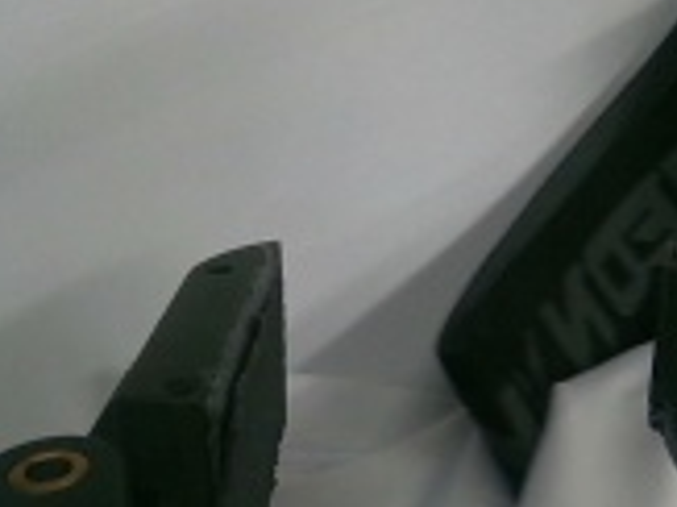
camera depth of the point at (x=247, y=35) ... 17.8 cm
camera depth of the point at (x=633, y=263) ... 16.9 cm
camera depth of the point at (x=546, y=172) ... 18.3 cm
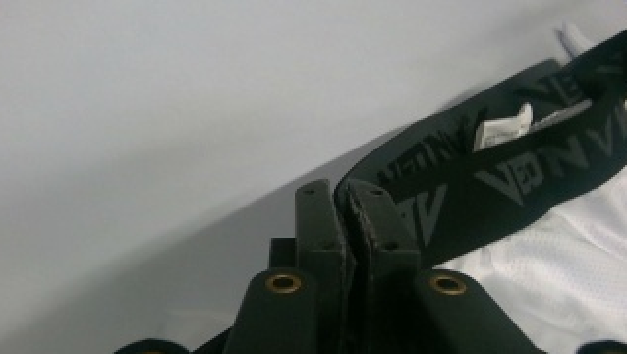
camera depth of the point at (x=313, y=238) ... 8.6 cm
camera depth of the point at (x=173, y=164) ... 15.8 cm
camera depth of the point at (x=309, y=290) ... 7.3 cm
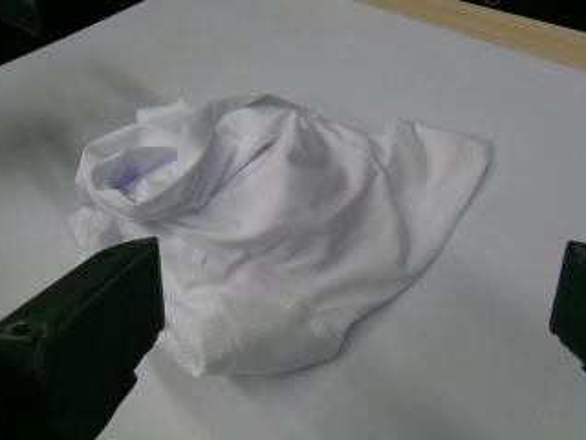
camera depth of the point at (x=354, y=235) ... 21.6 cm
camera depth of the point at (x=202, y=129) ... 21.1 cm
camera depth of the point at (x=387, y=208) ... 22.9 cm
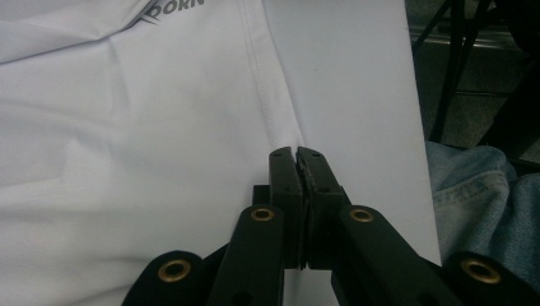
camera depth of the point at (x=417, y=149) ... 12.6 cm
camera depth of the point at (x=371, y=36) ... 16.1 cm
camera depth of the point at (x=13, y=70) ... 15.4 cm
